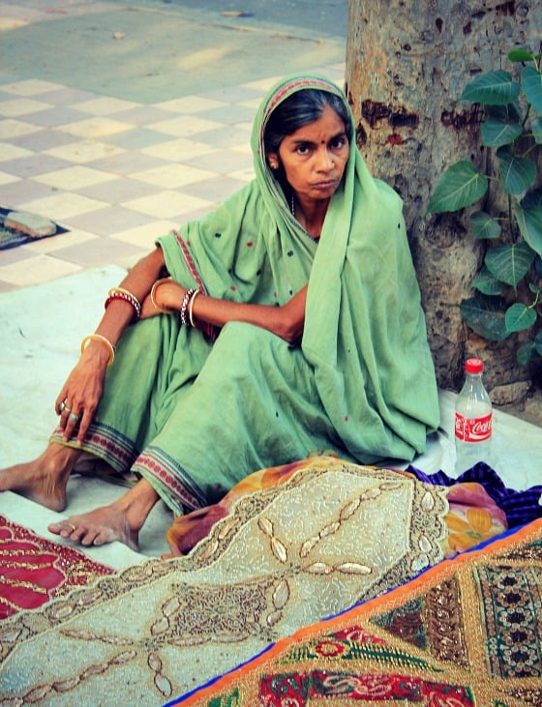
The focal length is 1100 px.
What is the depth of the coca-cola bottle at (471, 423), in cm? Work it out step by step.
Edges: (473, 357), (473, 465)
Physical span ≈ 34.5 cm
Span in pixels = 465 − 357 = 108 px
Depth = focal length × physical span ÷ span in pixels = 1100 × 34.5 ÷ 108 = 351.4 cm
